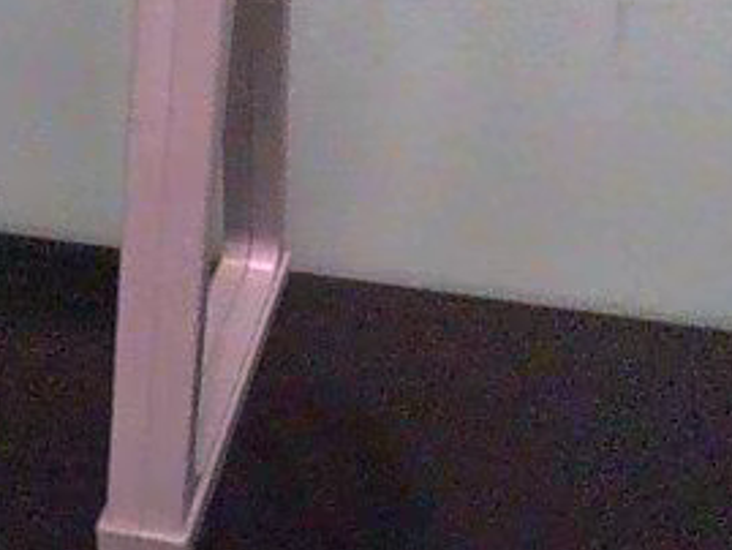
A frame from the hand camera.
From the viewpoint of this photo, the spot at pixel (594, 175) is sixteen inches away.
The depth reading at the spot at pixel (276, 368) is fifteen inches.
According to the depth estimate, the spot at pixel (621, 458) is fourteen inches from the camera.
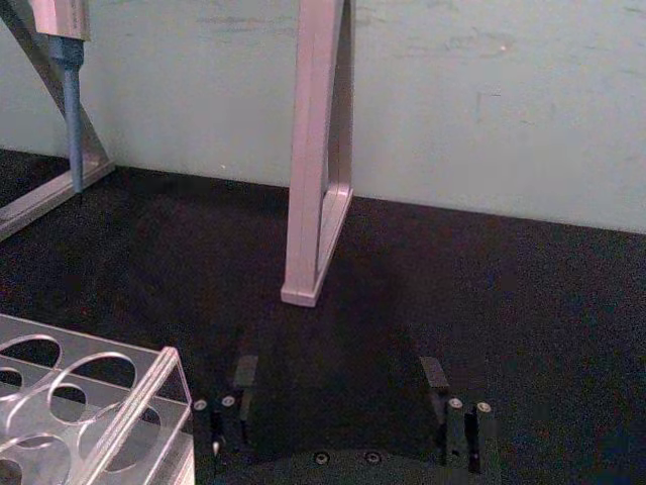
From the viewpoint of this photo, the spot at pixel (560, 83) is thirteen inches away.
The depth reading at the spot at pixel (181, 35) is fifteen inches.
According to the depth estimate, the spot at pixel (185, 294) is twelve inches from the camera.
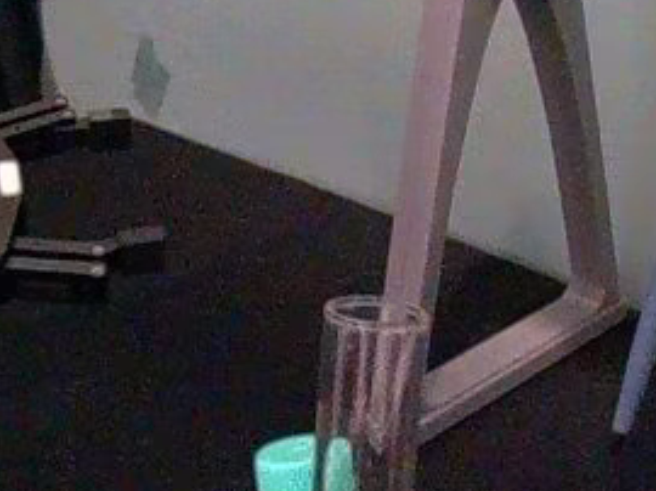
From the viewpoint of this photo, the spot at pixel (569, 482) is sixteen inches away.
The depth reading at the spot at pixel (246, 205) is twenty-seven inches.
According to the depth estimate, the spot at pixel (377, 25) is twenty-four inches from the camera.
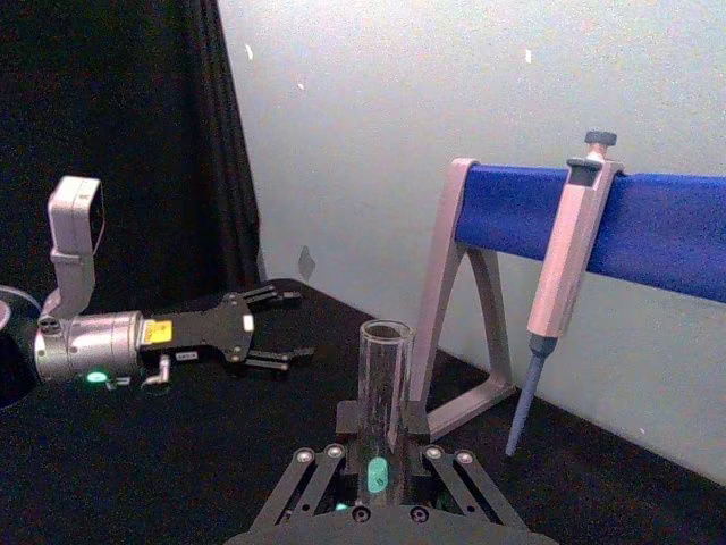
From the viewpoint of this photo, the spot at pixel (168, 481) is sixteen inches away.
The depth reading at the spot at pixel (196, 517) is fifteen inches.
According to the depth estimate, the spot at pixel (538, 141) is seventeen inches from the camera.
